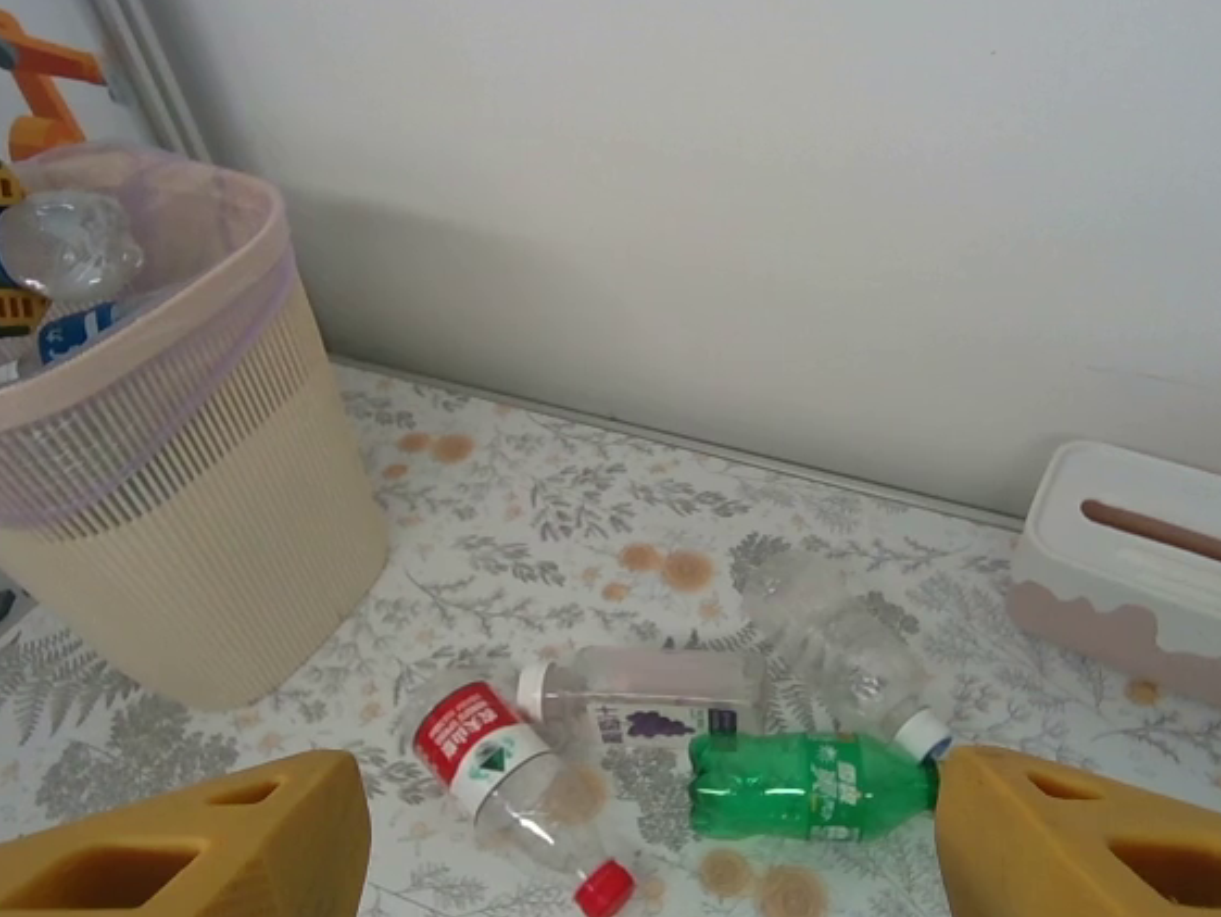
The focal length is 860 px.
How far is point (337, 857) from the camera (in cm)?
8.6
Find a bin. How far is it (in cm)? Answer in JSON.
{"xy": [164, 483], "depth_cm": 47.7}
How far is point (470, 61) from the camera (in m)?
0.663
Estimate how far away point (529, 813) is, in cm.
49.3
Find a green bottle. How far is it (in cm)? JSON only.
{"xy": [798, 785], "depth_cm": 47.7}
